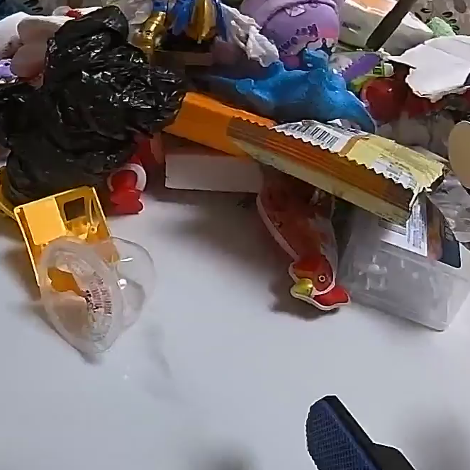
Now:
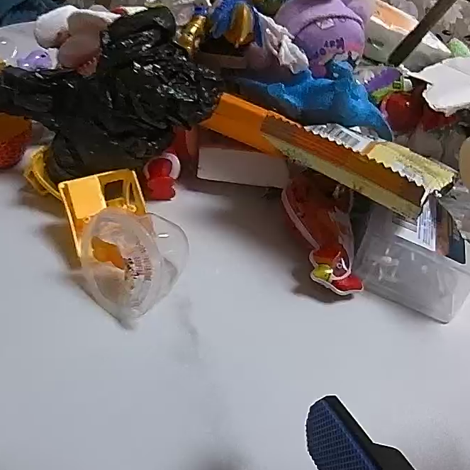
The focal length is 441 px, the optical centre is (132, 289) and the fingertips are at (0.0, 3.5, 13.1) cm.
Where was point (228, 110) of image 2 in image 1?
[193, 113]
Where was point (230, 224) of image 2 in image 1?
[204, 236]
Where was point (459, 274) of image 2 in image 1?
[453, 280]
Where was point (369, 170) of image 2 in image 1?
[349, 172]
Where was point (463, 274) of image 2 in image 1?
[458, 280]
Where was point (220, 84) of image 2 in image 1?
[182, 86]
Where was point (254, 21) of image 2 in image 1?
[217, 13]
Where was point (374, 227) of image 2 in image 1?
[358, 233]
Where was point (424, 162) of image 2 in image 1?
[411, 155]
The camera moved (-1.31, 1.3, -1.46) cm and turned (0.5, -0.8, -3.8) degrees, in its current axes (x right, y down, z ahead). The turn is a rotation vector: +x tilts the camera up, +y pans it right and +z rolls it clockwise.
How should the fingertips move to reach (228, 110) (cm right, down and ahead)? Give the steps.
In image 1: (193, 113)
Lens distortion: too large to triangulate
Depth by eye ≈ 22.2 cm
Right of the camera ≈ 5.2 cm
Down from the camera ≈ -9.8 cm
Offset = (right, down, depth) - fingertips = (5.2, -9.8, 22.2) - (0.0, 3.5, 13.1) = (5.2, -13.3, 9.1) cm
Would the fingertips close on that exact spot? no
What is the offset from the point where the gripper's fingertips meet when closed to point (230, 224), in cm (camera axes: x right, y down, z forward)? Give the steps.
In image 1: (204, 236)
Lens distortion: small
With the camera's turn undone = (204, 236) rotated by (-0.5, 0.8, 3.8) degrees = (213, 245)
Disparity in y = 245 - 224 = 21 px
Pixels from centre = 245 - 289 = -44 px
Depth = (focal length × move down - pixels from centre × move ahead) / disparity = (441 × 1.3 - (-44) × (-1.46)) / 21 = (573.3 - 64.24) / 21 = 509.06 / 21 = 24.2 cm
Right of the camera ≈ 5.5 cm
Down from the camera ≈ -3.7 cm
Offset = (right, down, depth) - fingertips = (5.5, -3.7, 24.2) - (0.0, 3.5, 13.1) = (5.5, -7.2, 11.1) cm
Would the fingertips close on that exact spot? no
